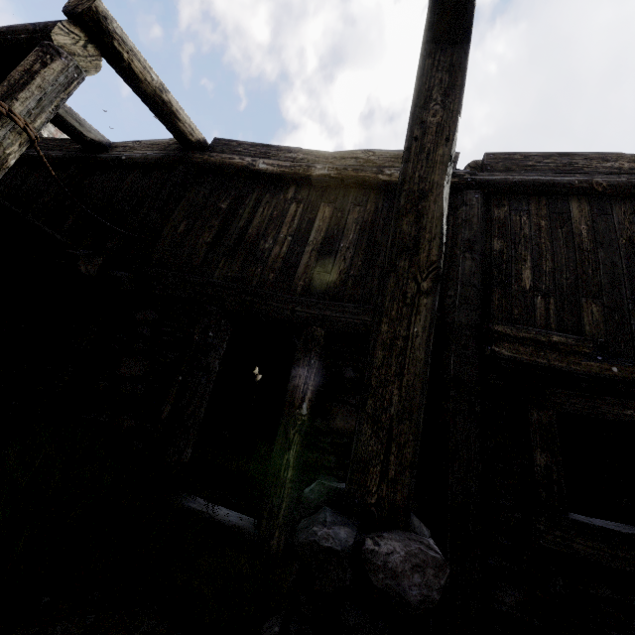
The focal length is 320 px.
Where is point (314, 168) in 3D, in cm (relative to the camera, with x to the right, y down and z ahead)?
(-6, -242, 514)

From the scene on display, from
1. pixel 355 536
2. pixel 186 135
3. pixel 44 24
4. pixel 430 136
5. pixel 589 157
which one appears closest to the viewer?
pixel 355 536

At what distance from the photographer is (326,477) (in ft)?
10.6

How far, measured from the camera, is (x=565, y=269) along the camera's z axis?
3.84 meters

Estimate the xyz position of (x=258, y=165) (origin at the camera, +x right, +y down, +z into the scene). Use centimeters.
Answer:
(-99, -256, 533)

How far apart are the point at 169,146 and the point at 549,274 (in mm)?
6625

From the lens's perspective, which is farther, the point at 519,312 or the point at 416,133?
the point at 519,312

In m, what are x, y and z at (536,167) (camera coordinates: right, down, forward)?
(3.13, -2.15, 4.54)

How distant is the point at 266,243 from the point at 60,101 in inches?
108

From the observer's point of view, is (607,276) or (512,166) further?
(512,166)

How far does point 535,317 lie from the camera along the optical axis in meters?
3.65

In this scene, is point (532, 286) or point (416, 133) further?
point (532, 286)

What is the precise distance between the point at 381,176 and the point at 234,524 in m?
4.91

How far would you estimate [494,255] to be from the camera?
159 inches

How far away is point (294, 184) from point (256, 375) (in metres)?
7.39

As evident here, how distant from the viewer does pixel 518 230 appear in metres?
4.17

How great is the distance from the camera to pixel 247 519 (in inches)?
137

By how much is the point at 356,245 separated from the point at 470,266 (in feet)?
4.93

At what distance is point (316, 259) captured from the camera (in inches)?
176

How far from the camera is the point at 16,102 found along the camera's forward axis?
3.17 m

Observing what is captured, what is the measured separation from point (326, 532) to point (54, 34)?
5.38 m

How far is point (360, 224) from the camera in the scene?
4.64 m

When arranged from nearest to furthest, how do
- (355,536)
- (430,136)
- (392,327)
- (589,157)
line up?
(355,536)
(392,327)
(430,136)
(589,157)
